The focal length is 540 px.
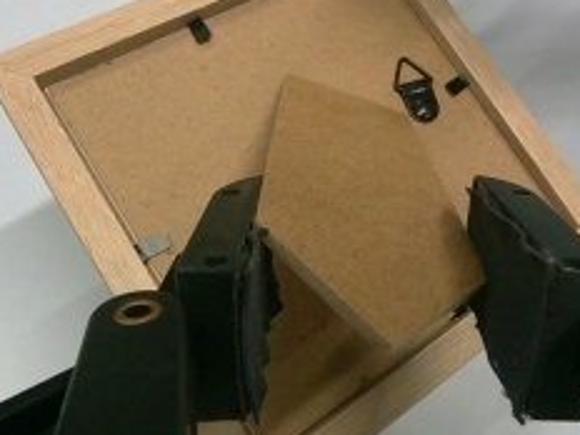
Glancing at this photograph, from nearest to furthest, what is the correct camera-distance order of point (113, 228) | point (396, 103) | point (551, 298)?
point (551, 298), point (113, 228), point (396, 103)

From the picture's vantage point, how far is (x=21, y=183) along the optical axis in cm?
21.3

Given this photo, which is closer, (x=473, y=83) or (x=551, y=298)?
(x=551, y=298)

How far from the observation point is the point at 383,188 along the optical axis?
10.0 cm

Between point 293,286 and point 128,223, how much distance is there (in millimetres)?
38

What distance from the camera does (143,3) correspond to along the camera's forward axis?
13.2cm

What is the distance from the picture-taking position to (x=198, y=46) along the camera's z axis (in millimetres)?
139

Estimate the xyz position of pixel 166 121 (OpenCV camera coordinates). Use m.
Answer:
(-0.029, -0.023, 0.128)

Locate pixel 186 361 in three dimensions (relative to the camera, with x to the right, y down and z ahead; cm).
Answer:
(-1.2, 1.7, 6.4)

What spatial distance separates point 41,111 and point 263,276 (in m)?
0.07

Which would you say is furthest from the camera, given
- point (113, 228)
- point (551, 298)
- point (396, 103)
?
point (396, 103)

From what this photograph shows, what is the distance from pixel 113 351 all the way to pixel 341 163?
56 millimetres

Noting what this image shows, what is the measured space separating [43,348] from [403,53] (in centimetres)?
14.1

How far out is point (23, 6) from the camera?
286 millimetres

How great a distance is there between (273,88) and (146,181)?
42 millimetres

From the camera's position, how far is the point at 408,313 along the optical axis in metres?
0.08

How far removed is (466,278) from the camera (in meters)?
0.09

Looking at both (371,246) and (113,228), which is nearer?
(371,246)

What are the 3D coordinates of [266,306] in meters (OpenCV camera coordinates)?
(-0.004, 0.014, 0.085)

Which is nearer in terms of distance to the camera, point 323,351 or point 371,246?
point 371,246

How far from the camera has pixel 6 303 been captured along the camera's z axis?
7.17 inches

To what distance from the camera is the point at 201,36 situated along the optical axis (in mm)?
138
